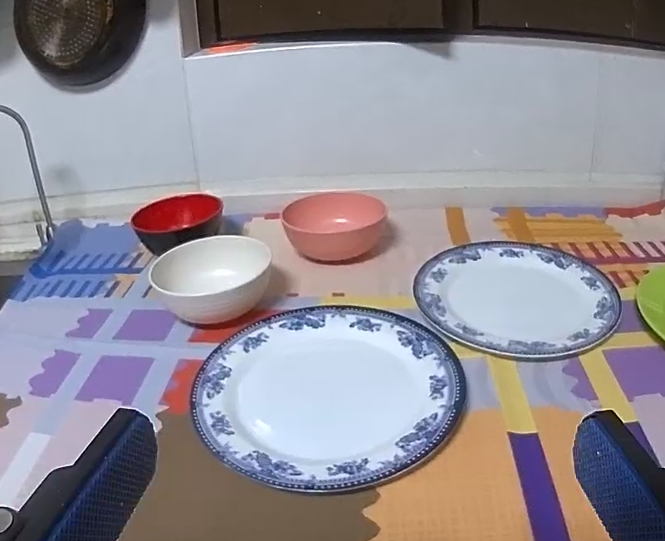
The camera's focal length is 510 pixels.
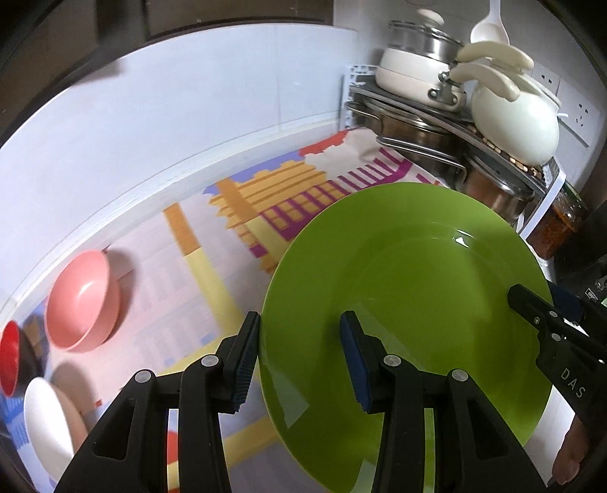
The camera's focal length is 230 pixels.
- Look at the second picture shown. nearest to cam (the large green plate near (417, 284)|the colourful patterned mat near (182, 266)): large green plate
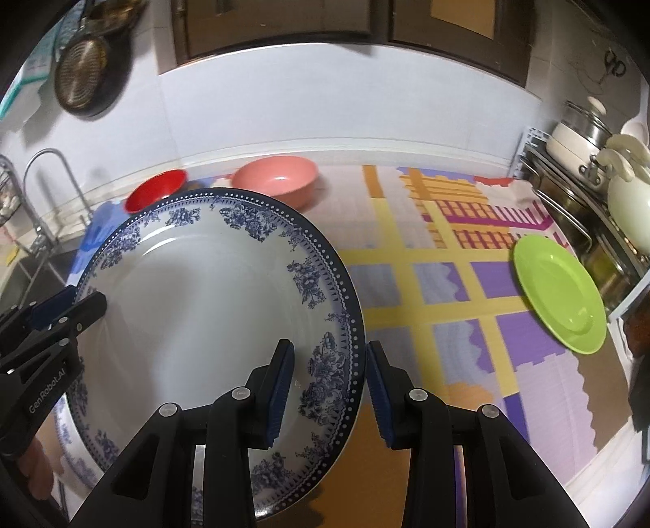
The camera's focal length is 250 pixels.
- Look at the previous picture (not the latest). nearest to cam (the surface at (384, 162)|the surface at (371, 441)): surface at (371, 441)
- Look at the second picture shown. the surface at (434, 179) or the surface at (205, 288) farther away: surface at (434, 179)
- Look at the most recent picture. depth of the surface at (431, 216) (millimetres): 337
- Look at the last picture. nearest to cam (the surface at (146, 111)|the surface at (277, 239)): surface at (277, 239)
